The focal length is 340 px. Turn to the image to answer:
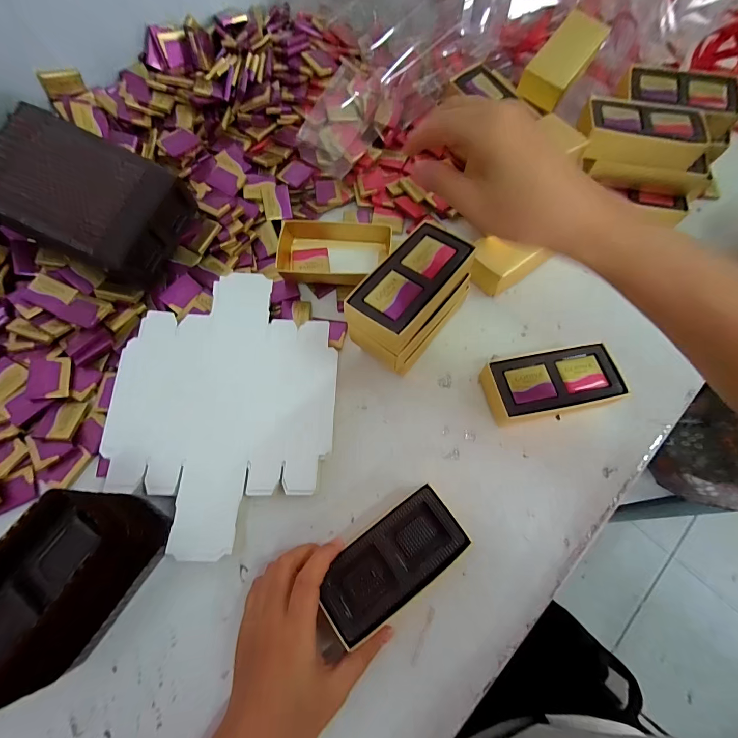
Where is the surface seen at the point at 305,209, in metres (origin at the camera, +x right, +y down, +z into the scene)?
(-0.079, -0.196, 0.422)

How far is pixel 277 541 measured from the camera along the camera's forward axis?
0.951ft

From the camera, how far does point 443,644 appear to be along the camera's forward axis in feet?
0.849

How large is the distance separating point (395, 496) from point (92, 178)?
40.5 centimetres

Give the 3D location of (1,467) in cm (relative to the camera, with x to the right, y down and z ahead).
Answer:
(-33.0, 8.8, 30.7)

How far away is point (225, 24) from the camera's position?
0.421m

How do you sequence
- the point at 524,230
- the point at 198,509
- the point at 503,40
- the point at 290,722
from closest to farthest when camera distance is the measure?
1. the point at 524,230
2. the point at 290,722
3. the point at 198,509
4. the point at 503,40

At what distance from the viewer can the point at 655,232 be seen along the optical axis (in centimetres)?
16.9

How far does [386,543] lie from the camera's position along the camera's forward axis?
0.259m

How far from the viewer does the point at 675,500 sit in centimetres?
68.6

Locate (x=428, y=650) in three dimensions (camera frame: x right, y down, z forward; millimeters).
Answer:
(45, 212, 257)

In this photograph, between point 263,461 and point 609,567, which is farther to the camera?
point 609,567

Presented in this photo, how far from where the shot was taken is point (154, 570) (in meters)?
0.281

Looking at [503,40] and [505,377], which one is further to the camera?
[503,40]

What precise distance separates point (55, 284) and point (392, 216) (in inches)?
14.45

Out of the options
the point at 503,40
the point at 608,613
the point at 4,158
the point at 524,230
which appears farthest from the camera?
the point at 608,613

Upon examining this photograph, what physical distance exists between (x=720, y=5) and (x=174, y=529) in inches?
41.95

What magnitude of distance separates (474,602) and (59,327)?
45.6cm

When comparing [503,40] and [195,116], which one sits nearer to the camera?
[195,116]

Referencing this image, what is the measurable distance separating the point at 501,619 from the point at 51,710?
33.7cm

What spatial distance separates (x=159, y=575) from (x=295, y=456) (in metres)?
0.142

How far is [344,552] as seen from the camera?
0.829 ft

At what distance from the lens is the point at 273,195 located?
0.404m
